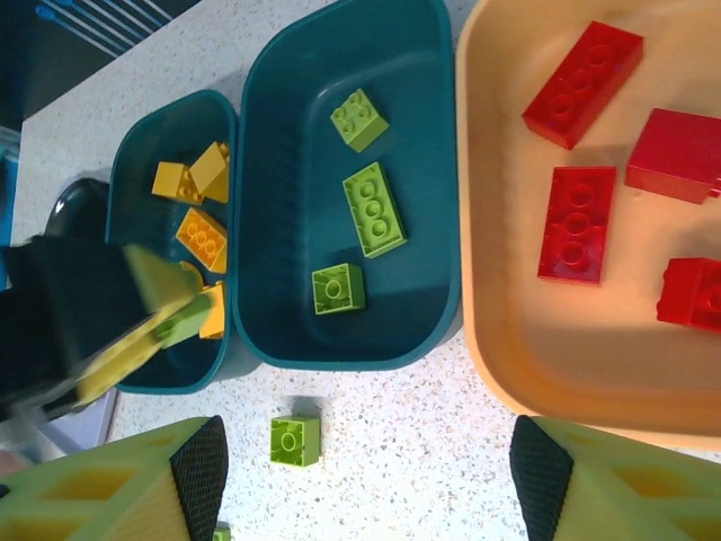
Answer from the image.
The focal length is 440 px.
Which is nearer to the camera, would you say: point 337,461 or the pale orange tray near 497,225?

the pale orange tray near 497,225

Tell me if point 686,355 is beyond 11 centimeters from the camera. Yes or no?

yes

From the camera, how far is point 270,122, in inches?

13.7 inches

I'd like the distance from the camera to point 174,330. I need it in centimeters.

22.7 centimeters

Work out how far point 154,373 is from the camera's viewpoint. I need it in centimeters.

39.3 centimeters

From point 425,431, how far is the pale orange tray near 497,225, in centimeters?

14.1 centimeters

